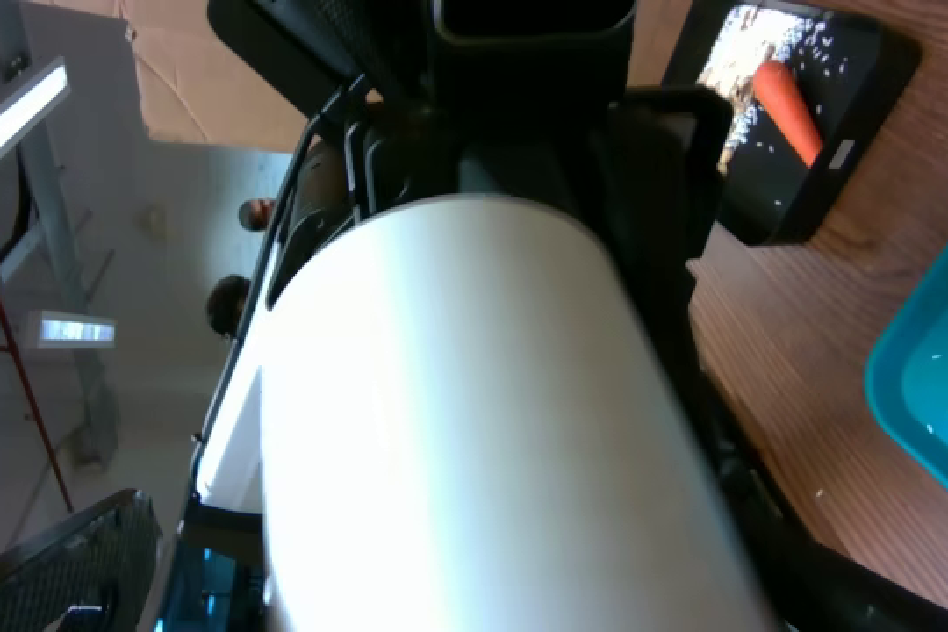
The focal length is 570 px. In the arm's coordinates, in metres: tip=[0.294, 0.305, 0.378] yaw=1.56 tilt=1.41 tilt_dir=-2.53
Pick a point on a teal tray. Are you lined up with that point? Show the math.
Teal tray: pixel (927, 362)
Spot straight below the gripper: right of the image
Error right in the image ≈ -0.152 m
Error up in the image ≈ 0.140 m
Image right, in the arm's axes = (cos(yaw), sin(yaw)) = (cos(1.56), sin(1.56)) = (0.011, 1.000)
Image up, in the arm's axes = (-sin(yaw), cos(yaw)) = (-1.000, 0.011)
Move = error right × image right + error up × image up = -0.152 × (0.011, 1.000) + 0.140 × (-1.000, 0.011) = (-0.142, -0.150) m
New position = tip + move = (0.294, 0.305) + (-0.142, -0.150) = (0.152, 0.155) m
Length of the move = √((-0.142)² + (-0.150)²) = 0.207 m
Lined up (within 0.02 m)? 0.207 ≥ 0.02, so no
